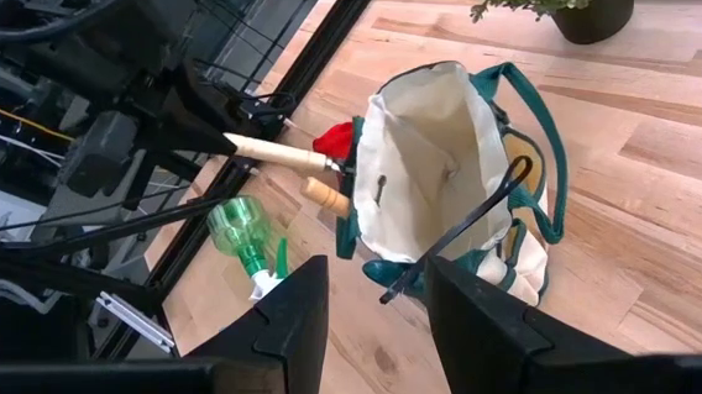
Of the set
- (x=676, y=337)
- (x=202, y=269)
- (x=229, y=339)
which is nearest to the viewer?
(x=229, y=339)

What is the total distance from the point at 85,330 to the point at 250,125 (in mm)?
3134

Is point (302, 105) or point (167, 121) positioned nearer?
point (167, 121)

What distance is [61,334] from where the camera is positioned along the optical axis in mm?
2746

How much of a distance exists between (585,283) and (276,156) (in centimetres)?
29.1

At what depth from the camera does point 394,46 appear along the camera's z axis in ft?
2.12

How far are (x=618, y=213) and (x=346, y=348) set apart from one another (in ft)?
1.00

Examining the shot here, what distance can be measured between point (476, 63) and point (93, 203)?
1005mm

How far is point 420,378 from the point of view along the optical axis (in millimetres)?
389

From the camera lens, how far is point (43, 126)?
9.737 ft

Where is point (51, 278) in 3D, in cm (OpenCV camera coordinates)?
(-47.7, 13.0, 62.1)

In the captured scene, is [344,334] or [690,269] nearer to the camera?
[690,269]

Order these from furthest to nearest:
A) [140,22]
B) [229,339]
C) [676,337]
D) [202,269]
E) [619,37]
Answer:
1. [202,269]
2. [619,37]
3. [676,337]
4. [140,22]
5. [229,339]

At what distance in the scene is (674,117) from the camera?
0.35m

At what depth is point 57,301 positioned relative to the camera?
2808 mm

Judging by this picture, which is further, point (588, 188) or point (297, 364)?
point (588, 188)

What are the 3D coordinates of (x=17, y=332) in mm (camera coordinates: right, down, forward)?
(-2139, 872, 2496)

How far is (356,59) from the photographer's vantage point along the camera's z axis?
696mm

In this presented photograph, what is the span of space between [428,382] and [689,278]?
0.23 metres

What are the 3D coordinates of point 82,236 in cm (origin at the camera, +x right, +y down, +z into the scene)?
(-43.2, 6.3, 63.0)

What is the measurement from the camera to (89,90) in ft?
0.86

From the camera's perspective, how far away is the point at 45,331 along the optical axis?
8.608 ft

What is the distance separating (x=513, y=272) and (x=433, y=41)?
0.42 meters
